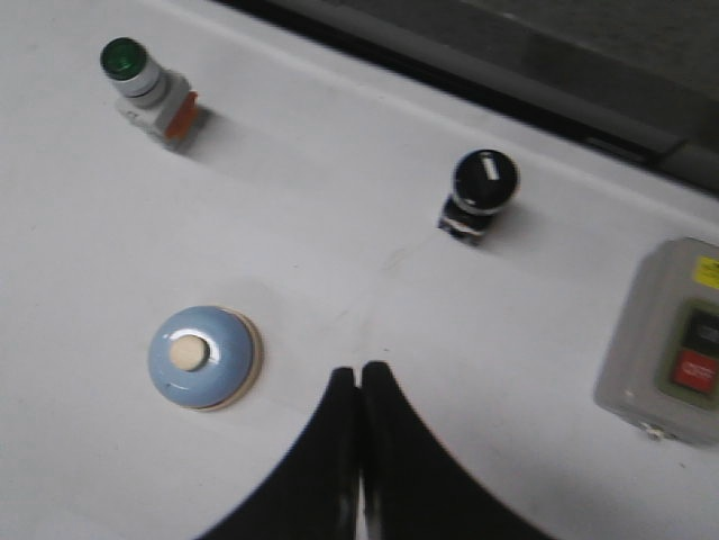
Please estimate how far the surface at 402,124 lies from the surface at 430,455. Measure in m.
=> 0.30 m
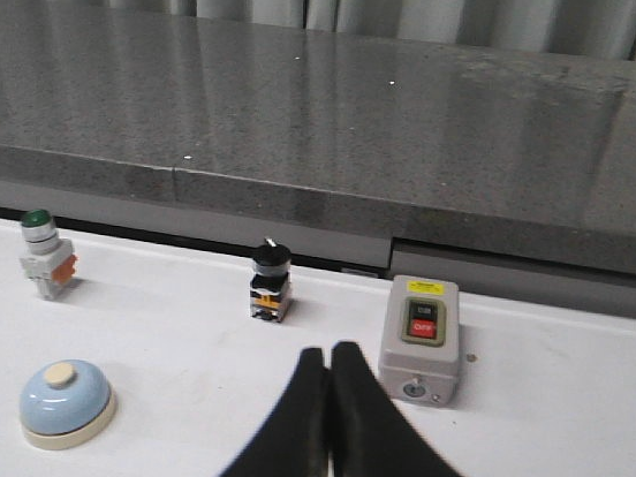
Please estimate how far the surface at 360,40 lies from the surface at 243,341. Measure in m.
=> 0.65 m
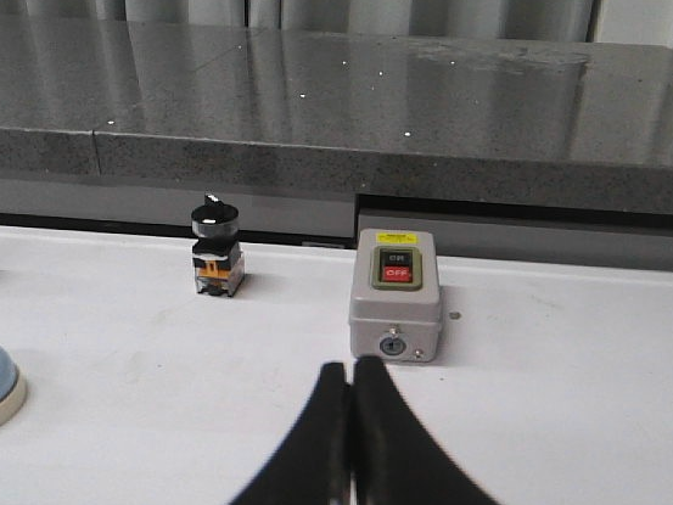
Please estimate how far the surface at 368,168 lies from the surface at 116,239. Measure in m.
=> 0.24 m
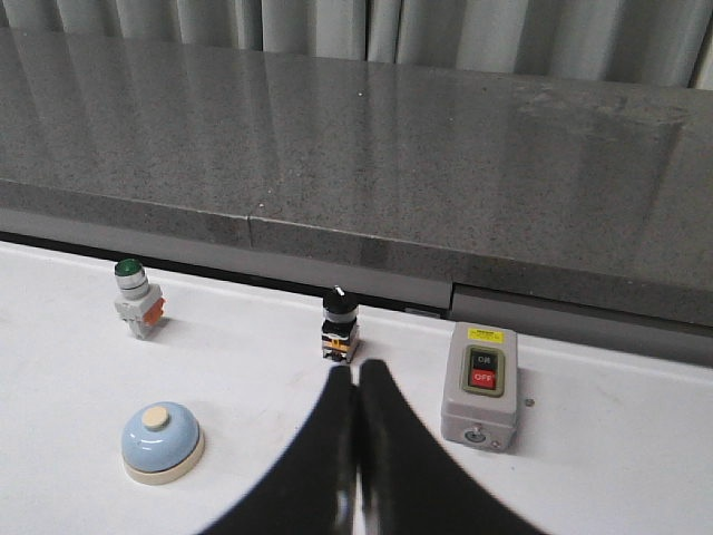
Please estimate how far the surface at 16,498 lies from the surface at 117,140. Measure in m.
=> 0.48 m
